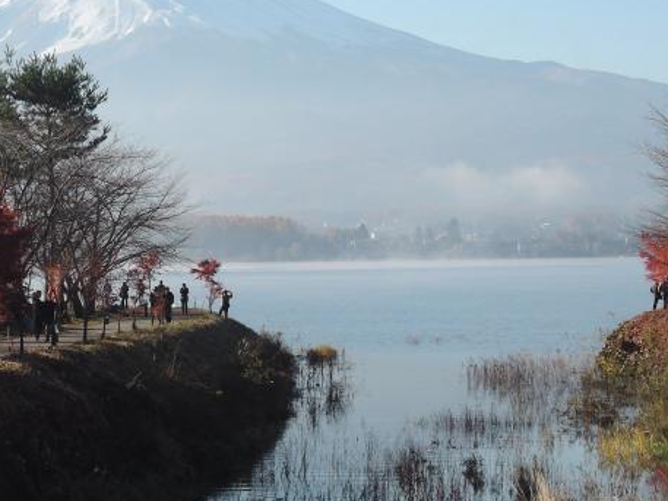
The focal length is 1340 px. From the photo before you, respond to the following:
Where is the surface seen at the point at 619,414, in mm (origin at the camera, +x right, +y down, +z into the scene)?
(9256, 5310, 43797)

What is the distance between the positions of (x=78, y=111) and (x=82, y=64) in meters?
3.97

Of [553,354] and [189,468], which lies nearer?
[189,468]

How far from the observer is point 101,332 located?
5036 cm

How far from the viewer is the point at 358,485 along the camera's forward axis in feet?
105

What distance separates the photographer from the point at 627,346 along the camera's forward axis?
185 feet

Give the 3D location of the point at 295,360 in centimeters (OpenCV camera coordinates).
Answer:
(-181, 523, 6446)

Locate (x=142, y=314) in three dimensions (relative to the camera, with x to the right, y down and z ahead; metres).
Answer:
(-10.31, 3.46, 72.66)

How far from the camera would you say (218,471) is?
34.7 meters

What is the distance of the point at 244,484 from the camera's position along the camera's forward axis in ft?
109

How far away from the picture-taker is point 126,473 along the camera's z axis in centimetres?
3026

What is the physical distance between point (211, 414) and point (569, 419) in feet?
39.0

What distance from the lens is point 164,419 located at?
117 feet

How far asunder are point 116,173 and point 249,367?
26.5 meters

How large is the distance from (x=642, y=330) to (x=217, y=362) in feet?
65.3

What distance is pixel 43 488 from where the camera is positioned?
26.1 metres

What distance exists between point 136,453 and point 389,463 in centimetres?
663

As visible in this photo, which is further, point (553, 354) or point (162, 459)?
point (553, 354)

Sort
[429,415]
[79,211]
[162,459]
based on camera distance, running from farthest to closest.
1. [79,211]
2. [429,415]
3. [162,459]

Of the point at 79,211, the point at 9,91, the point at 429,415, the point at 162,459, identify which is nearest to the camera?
the point at 162,459

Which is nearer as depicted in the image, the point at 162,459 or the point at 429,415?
the point at 162,459

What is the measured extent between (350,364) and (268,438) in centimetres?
2480

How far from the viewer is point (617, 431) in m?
38.9
